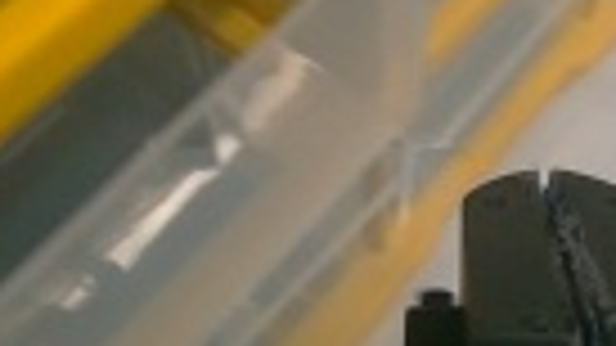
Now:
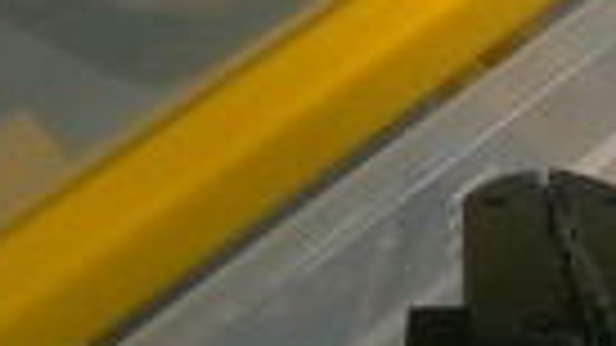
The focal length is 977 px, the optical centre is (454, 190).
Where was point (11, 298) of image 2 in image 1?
out of view
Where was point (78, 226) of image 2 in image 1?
out of view
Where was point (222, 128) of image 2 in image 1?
out of view
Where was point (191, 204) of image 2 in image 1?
out of view
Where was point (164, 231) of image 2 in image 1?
out of view
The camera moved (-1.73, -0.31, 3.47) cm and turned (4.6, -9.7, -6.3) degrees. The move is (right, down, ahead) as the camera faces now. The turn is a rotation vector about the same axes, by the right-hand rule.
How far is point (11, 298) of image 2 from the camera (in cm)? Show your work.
In image 1: out of view, so can't triangulate
Depth by eye ~ 8.2 cm
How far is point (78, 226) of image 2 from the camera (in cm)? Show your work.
In image 1: out of view, so can't triangulate
Depth by eye ~ 8.5 cm
